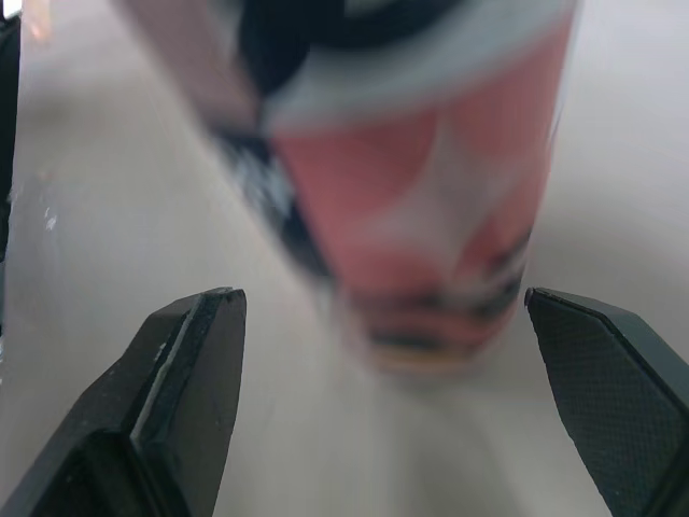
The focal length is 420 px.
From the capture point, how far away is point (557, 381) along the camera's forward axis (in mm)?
86

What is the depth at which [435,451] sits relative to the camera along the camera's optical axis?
100 mm

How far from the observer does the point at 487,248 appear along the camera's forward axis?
82 millimetres

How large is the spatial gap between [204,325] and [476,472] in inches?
2.74

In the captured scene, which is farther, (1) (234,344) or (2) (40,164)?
(2) (40,164)

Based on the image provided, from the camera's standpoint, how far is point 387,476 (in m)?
0.100

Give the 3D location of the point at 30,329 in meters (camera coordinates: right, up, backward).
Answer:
(-0.117, -0.025, -0.154)

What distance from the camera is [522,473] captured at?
92mm

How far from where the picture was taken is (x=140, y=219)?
0.173m

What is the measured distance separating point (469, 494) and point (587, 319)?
48 millimetres

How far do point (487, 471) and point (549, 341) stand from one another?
0.033m

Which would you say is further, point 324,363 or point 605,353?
point 324,363

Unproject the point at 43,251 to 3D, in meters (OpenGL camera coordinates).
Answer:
(-0.130, 0.005, -0.177)

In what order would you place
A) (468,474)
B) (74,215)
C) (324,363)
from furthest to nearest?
(74,215) > (324,363) > (468,474)

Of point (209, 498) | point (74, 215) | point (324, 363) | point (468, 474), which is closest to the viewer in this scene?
point (209, 498)

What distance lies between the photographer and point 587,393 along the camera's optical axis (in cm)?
7.7

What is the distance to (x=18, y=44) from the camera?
1.036 ft

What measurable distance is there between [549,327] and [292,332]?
7.0 cm

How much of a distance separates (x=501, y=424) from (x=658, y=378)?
0.043m

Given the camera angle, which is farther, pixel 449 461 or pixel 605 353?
pixel 449 461

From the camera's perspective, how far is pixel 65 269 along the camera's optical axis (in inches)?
6.60

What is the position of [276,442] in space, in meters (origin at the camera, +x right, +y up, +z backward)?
(-0.018, -0.047, -0.109)

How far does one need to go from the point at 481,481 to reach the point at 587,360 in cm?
3.8
